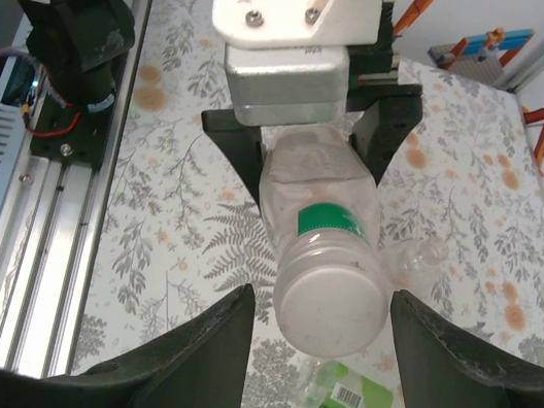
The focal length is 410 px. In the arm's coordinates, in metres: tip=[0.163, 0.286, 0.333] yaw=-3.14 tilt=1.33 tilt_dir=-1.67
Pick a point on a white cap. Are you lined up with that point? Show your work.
White cap: pixel (332, 304)
Where the gripper would land if lowered vertically: (321, 297)
Error right in the picture ≈ -0.001 m
Error up in the picture ≈ -0.006 m
Picture right, in the arm's axes = (cos(yaw), sin(yaw)) = (cos(-3.14), sin(-3.14)) = (-1.000, -0.002)
Picture up, in the arm's axes = (-sin(yaw), cos(yaw)) = (0.002, -1.000)
Move = error right × picture right + error up × picture up = -0.001 × (-1.000, -0.002) + (-0.006) × (0.002, -1.000) = (0.001, 0.006) m
Target = tip + move = (0.163, 0.286) + (0.001, 0.006) = (0.164, 0.292) m
Distance to move = √(0.001² + 0.006²) = 0.006 m
Lined up (within 0.02 m)? 0.006 < 0.02, so yes
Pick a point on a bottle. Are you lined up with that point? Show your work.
Bottle: pixel (318, 191)
Where the gripper would land if lowered vertically: (321, 297)
Error right in the picture ≈ 0.005 m
Error up in the picture ≈ 0.059 m
Picture right, in the arm's axes = (cos(yaw), sin(yaw)) = (cos(-3.14), sin(-3.14)) = (-1.000, -0.002)
Picture up, in the arm's axes = (-sin(yaw), cos(yaw)) = (0.002, -1.000)
Move = error right × picture right + error up × picture up = 0.005 × (-1.000, -0.002) + 0.059 × (0.002, -1.000) = (-0.005, -0.059) m
Target = tip + move = (0.163, 0.286) + (-0.005, -0.059) = (0.158, 0.227) m
Distance to move = √((-0.005)² + (-0.059)²) = 0.059 m
Lined up (within 0.02 m)? 0.059 ≥ 0.02, so no
